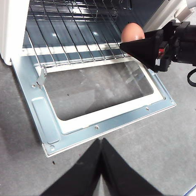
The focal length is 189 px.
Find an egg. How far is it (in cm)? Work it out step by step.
Position in the image: (132, 32)
Edges: (121, 34), (142, 29)
Apparent span = √((142 − 121)² + (34 − 29)²) = 22 px
True span ≈ 4.2 cm
Depth = focal length × true span ÷ apparent span = 189 × 4.2 ÷ 22 = 36.1 cm
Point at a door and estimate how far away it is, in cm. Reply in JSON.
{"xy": [48, 118], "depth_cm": 27.3}
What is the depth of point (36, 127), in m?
0.261
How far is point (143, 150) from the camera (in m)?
0.368
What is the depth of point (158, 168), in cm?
36.2
